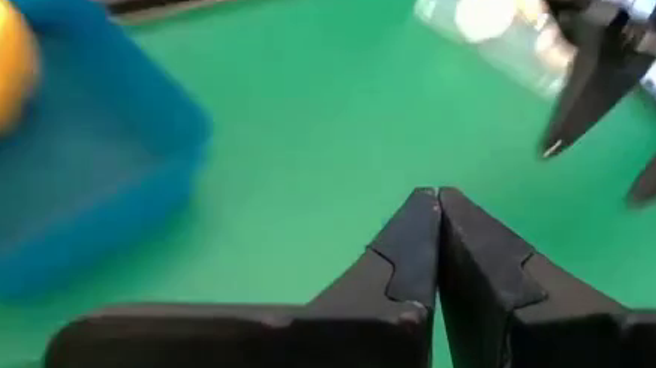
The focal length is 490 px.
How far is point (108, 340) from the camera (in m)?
0.035
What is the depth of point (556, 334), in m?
0.045
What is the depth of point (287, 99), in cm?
38.1
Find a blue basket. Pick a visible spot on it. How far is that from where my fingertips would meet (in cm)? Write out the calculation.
Where the fingertips would meet: at (430, 217), depth ≈ 11.0 cm
Blue basket: at (26, 202), depth ≈ 27.0 cm
Forward = object depth - fingertip depth = 27.0 - 11.0 = 16.0 cm
Right of the fingertips ≈ -21.2 cm
Down from the fingertips ≈ 2.0 cm
Total distance = sqrt(forward^2 + right^2 + down^2) = sqrt(16.0^2 + (-21.2)^2 + 2.0^2) = 26.6 cm
